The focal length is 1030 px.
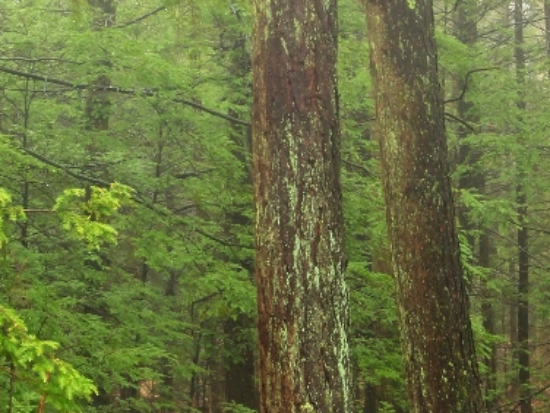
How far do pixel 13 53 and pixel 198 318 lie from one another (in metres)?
4.05

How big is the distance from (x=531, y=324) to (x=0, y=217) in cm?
2221

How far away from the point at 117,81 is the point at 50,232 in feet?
6.19

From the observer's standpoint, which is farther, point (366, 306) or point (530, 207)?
point (530, 207)

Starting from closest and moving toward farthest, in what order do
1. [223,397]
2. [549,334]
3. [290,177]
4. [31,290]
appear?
[290,177], [31,290], [223,397], [549,334]

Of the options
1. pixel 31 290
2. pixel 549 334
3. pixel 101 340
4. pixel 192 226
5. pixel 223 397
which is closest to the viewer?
pixel 31 290

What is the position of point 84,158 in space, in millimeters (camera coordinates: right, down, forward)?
(-2206, -548, 11786)

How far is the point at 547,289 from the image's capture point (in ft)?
55.7

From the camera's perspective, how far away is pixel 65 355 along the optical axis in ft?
28.3

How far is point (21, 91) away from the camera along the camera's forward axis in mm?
11466

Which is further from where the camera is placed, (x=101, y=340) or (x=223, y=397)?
(x=223, y=397)

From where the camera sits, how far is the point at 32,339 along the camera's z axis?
4.67 meters

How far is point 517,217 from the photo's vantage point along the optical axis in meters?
11.6

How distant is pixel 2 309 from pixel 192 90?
6.48m

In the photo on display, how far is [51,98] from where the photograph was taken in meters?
13.6

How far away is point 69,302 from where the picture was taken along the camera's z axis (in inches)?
356

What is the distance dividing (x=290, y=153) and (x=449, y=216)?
8.79 ft

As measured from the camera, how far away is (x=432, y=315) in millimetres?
7699

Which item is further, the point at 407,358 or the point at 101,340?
the point at 101,340

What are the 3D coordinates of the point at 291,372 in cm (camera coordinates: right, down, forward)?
(8, 87, 542)

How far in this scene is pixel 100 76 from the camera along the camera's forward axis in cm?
1176

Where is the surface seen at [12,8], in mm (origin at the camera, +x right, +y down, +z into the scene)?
(-3425, -2586, 13225)

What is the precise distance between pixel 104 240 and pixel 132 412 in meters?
7.43
